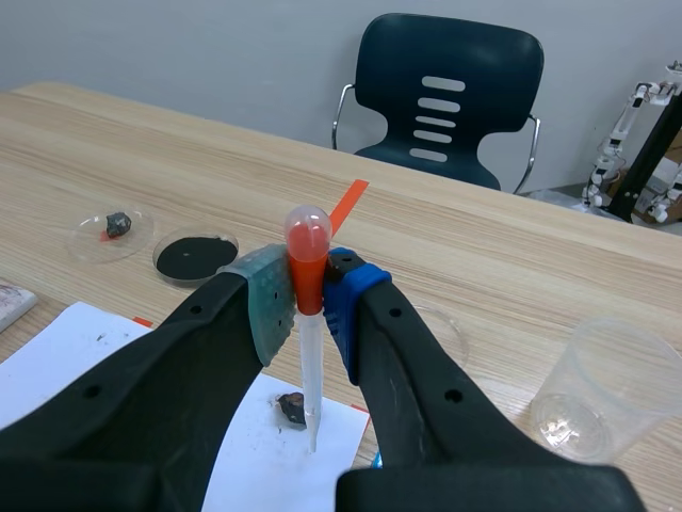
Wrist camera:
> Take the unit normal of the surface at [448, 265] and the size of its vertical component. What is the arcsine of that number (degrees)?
90
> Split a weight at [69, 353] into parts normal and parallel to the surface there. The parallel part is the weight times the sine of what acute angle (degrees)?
1
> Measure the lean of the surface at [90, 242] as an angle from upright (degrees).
89
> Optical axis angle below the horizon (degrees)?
43
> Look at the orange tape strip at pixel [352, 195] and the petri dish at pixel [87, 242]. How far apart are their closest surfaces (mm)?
210
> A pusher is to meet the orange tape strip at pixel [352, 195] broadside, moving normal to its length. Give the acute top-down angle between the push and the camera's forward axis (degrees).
68
